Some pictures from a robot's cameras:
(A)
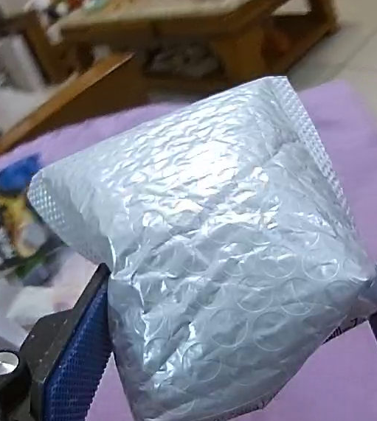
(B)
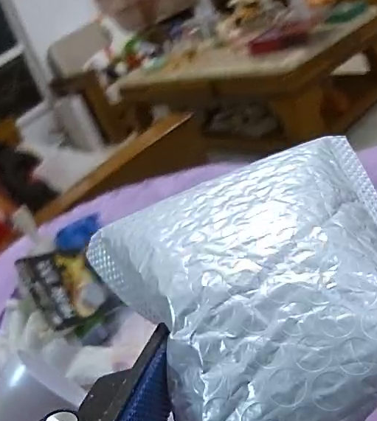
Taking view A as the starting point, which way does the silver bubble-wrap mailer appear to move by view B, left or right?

right

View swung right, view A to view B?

no

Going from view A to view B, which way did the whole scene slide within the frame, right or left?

right

